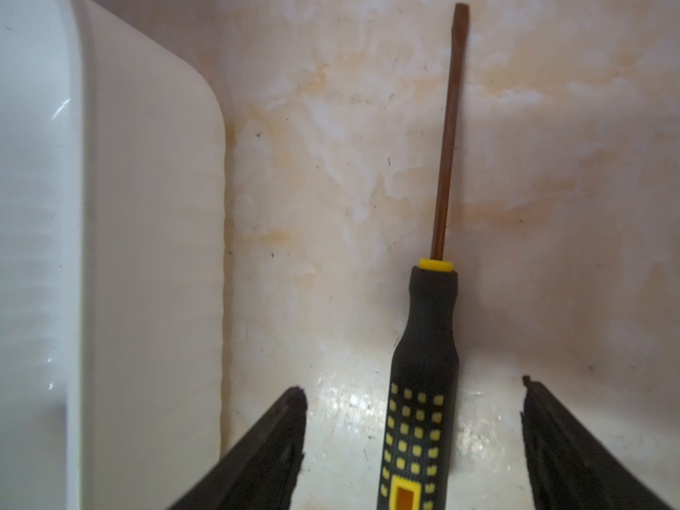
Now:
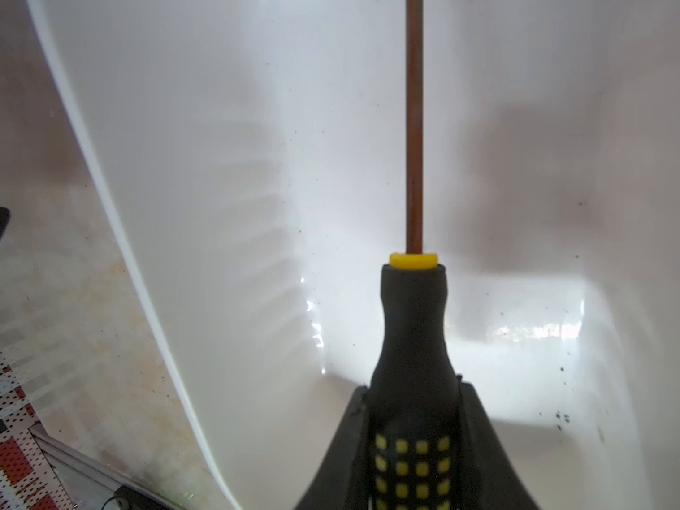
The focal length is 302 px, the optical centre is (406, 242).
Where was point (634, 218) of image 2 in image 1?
[238, 290]
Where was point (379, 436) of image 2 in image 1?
on the gripper
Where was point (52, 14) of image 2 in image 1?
out of view
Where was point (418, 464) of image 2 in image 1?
on the gripper
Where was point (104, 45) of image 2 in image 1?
out of view
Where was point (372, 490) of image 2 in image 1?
on the gripper
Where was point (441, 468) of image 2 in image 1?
on the gripper
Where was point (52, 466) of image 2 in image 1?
out of view
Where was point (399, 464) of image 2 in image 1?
on the gripper
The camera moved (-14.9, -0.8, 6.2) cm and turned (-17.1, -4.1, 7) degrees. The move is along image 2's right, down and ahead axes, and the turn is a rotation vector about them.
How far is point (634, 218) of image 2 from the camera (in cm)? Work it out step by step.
Match in image 1: (238, 290)
Lens distortion: small
Corrected for the turn = (238, 290) rotated by (17.1, 4.1, -7) degrees = (268, 217)
Disparity in x = 268 - 634 = -366 px
Pixels from centre = 268 - 406 = -138 px
Depth = (focal length * move right - pixels from centre * move ahead) / disparity = (302 * (-14.9) - (-138) * 6.2) / (-366) = (-4499.8 - (-855.6)) / (-366) = -3644.2 / (-366) = 10.0 cm
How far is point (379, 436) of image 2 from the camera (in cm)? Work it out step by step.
Match in image 1: it moves with the camera, so can't triangulate
Depth ≈ 7.4 cm
